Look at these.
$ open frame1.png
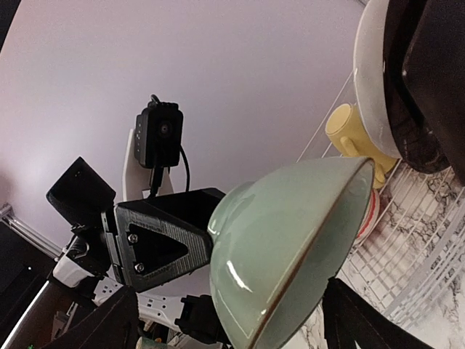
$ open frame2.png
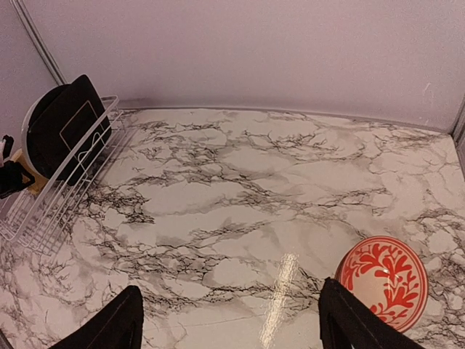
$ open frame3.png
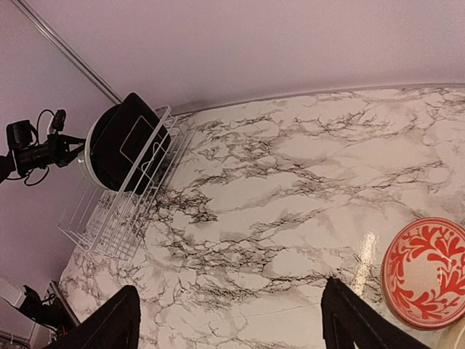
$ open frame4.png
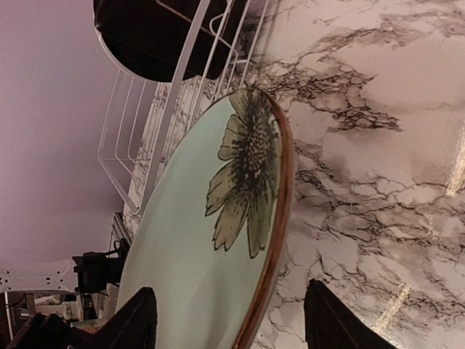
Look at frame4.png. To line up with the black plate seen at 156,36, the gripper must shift left.
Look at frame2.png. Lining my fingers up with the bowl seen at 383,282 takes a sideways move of 19.4 cm right.
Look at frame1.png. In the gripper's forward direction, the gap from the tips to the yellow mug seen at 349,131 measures 23.2 cm.
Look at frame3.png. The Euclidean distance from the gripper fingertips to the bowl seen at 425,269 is 26.2 cm.
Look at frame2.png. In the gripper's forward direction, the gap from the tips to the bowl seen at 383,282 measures 10.1 cm.
